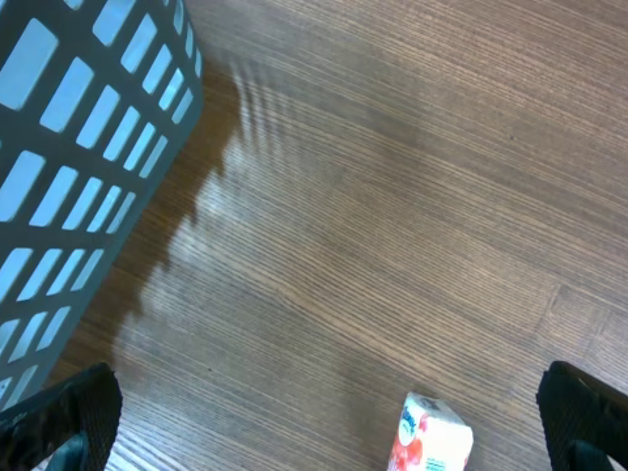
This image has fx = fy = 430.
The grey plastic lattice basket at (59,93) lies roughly 5 inches from the fingertips.
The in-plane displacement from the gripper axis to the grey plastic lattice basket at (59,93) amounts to 4 inches left and 2 inches up.
